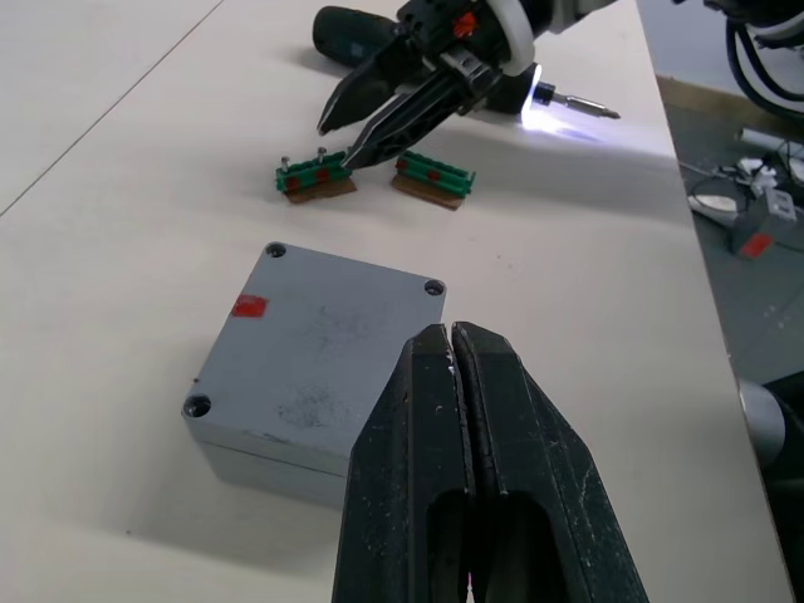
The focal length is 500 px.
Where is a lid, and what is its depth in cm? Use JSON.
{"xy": [329, 337], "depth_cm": 16.5}
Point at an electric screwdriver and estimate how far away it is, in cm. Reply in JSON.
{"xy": [357, 27], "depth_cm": 35.9}
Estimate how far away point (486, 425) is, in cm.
6.5
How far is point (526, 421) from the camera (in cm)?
6.5
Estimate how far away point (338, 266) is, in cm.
18.6
